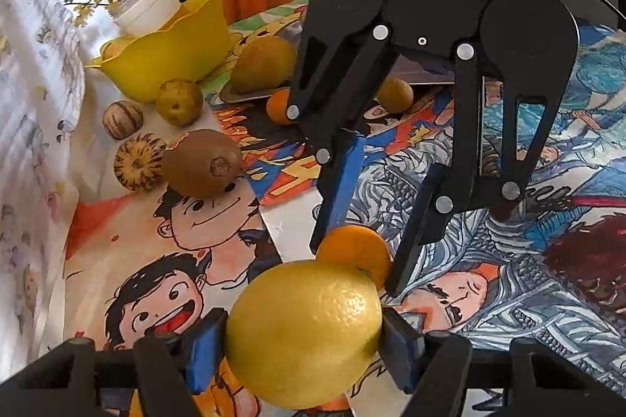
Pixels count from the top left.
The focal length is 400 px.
Operator: To end up at the lemon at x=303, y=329, does the yellow bowl at x=192, y=46 have to move farther from the camera or closer to it?
Robot: closer
Operator: Does the yellow bowl at x=192, y=46 have to shift right or left so it's in the horizontal middle of the photo?
Robot: right
Operator: On screen, relative to the brown kiwi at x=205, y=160, is the lemon up or down?
Robot: down
Operator: Would getting the brown kiwi to the lemon involve moving it closer to the camera or farther from the camera?
Robot: closer
Operator: For grasp planning: is the width of the lemon more than 2cm?
Robot: yep
Operator: From the viewpoint of the camera, is the lemon to the right or left of the brown kiwi?
Robot: right
